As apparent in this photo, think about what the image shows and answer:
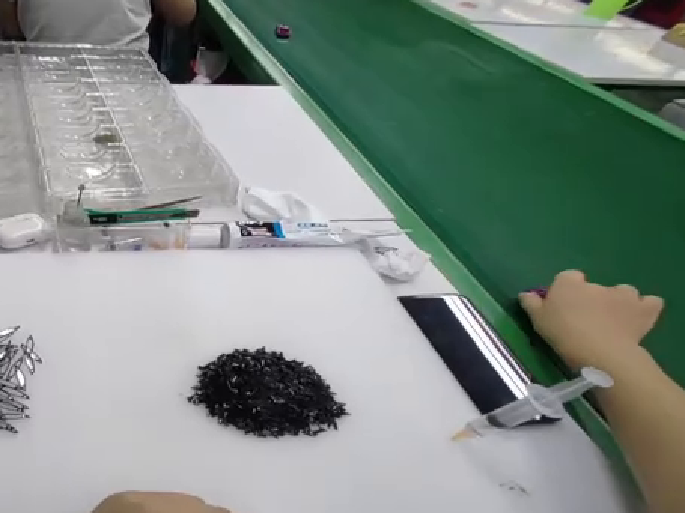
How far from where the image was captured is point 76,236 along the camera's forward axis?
1.322 feet

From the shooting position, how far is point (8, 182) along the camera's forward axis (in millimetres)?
444

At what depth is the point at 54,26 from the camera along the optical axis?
1.05 metres

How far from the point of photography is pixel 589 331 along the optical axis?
48.1 cm

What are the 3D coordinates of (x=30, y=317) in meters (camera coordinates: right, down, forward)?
(-0.234, 0.061, 0.314)

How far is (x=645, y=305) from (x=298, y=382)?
31.9cm

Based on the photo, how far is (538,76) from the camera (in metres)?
1.17

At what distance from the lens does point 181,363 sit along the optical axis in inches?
13.17

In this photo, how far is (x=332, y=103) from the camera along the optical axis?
89.4 cm

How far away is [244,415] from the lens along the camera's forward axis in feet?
1.03

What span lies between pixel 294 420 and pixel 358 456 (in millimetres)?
48

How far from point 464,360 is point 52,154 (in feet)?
1.64

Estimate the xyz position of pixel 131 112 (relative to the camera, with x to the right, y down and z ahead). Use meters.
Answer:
(-0.276, -0.266, 0.619)

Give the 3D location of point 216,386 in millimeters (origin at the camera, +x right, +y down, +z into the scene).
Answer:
(-83, 122, 324)

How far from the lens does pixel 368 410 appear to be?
1.187 feet

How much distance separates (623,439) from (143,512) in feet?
1.11
